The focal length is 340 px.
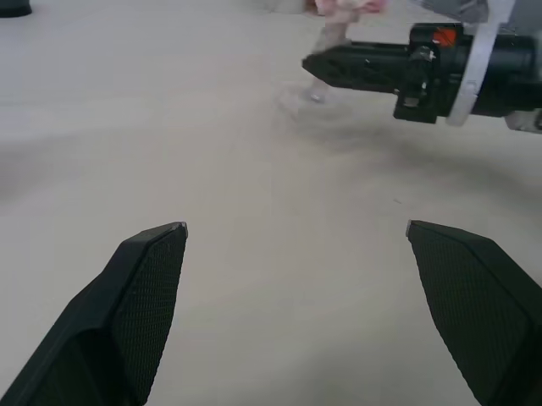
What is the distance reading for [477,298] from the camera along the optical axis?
0.071 metres

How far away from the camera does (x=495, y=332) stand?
65 millimetres

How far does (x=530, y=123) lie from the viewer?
0.216 meters

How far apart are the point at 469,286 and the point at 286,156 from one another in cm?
20.3

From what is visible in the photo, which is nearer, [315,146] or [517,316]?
[517,316]

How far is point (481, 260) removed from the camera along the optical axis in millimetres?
70

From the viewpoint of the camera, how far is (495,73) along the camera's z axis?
200mm

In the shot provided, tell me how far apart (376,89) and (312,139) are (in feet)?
0.224

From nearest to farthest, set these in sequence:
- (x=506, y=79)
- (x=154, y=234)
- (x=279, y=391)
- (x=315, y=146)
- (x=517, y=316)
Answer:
(x=517, y=316), (x=154, y=234), (x=279, y=391), (x=506, y=79), (x=315, y=146)

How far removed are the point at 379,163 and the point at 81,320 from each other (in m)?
0.251

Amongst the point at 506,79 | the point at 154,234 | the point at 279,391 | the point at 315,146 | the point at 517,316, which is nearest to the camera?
the point at 517,316

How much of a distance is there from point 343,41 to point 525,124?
5.32 inches

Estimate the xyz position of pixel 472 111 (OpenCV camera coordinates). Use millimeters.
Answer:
(134, -62, 218)

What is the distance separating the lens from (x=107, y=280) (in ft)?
0.214

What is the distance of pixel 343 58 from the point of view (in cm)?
23.4

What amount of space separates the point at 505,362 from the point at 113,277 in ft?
0.254

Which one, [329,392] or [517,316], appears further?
[329,392]

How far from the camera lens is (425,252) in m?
0.093

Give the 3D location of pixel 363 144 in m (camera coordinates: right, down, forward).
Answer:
(0.081, -0.052, 0.290)

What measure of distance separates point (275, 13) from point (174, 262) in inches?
23.31

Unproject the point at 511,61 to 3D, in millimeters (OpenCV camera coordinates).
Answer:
(145, -86, 197)

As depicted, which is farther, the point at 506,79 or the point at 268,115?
the point at 268,115

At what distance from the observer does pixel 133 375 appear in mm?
65
